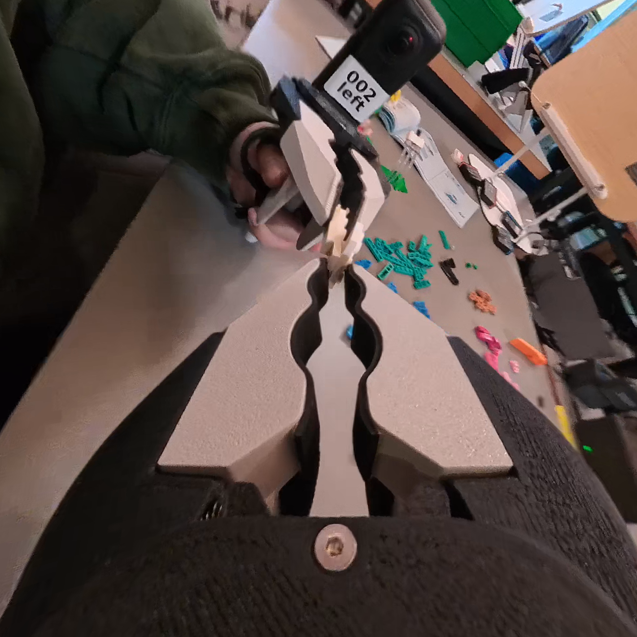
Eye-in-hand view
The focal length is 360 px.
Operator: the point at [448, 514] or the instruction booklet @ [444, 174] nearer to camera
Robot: point at [448, 514]
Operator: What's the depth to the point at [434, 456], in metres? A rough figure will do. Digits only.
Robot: 0.07
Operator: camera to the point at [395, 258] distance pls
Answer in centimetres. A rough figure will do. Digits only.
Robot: 42
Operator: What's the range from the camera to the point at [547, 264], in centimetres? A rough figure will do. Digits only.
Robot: 73
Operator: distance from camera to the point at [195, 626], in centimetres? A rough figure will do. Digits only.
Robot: 5
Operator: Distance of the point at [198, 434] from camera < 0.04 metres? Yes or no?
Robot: no
